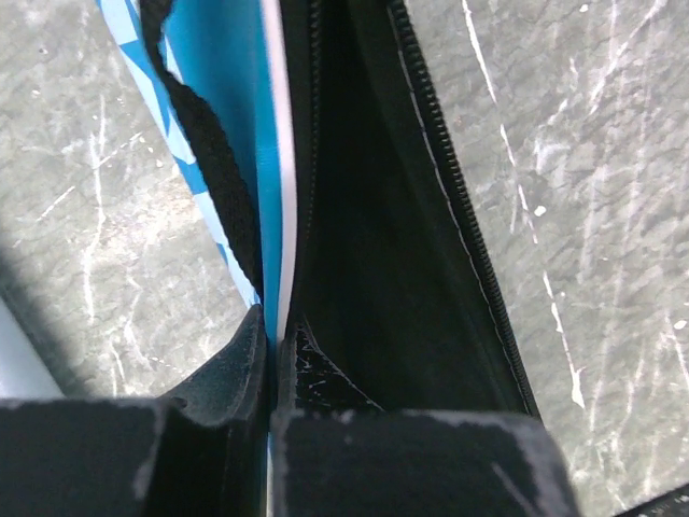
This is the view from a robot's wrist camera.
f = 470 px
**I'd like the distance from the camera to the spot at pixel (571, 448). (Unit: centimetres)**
35.7 centimetres

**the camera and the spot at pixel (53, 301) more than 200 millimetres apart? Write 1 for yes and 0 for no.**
1

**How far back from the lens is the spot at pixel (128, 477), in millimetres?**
30 millimetres

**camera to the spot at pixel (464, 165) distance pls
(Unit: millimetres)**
296 millimetres

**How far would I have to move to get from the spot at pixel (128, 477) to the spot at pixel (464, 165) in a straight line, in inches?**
11.4 inches

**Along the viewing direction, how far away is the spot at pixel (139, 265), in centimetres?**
26.8 centimetres

